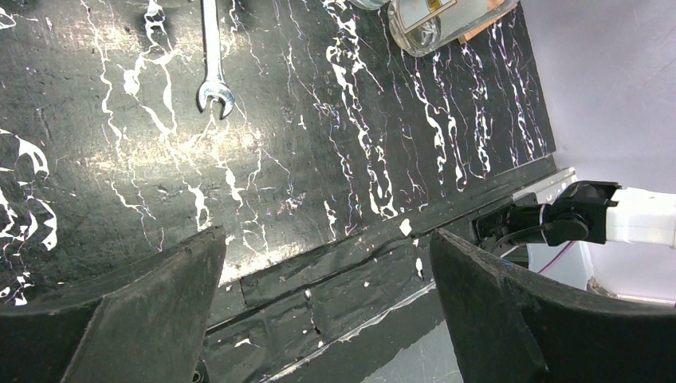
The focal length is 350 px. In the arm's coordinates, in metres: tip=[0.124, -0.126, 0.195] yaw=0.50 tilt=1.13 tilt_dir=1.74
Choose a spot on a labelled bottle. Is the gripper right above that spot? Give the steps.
Labelled bottle: pixel (428, 21)
Going straight down, the gripper lands at: (206, 240)
Offset right in the picture: about 0.244 m
Offset up in the picture: about 0.277 m
Picture right, in the arm's axes = (cos(yaw), sin(yaw)) = (cos(0.50), sin(0.50)) = (0.878, 0.479)
Picture up, in the arm's axes = (-sin(yaw), cos(yaw)) = (-0.479, 0.878)
Move = offset right * picture right + offset up * picture up = 0.244 * (0.878, 0.479) + 0.277 * (-0.479, 0.878) = (0.082, 0.360) m
Target = tip + move = (0.124, -0.126) + (0.082, 0.360) = (0.206, 0.234) m
Length of the move = sqrt(0.082^2 + 0.360^2) = 0.369 m
Lined up (within 0.02 m)? 0.369 >= 0.02, so no
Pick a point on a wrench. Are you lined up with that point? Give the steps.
Wrench: pixel (214, 89)
Going straight down, the gripper lands at: (206, 240)
Offset right in the picture: about -0.002 m
Offset up in the picture: about 0.137 m
Picture right, in the arm's axes = (cos(yaw), sin(yaw)) = (cos(0.50), sin(0.50)) = (0.878, 0.479)
Picture up, in the arm's axes = (-sin(yaw), cos(yaw)) = (-0.479, 0.878)
Move = offset right * picture right + offset up * picture up = -0.002 * (0.878, 0.479) + 0.137 * (-0.479, 0.878) = (-0.067, 0.119) m
Target = tip + move = (0.124, -0.126) + (-0.067, 0.119) = (0.057, -0.007) m
Length of the move = sqrt((-0.067)^2 + 0.119^2) = 0.137 m
Lined up (within 0.02 m)? 0.137 >= 0.02, so no
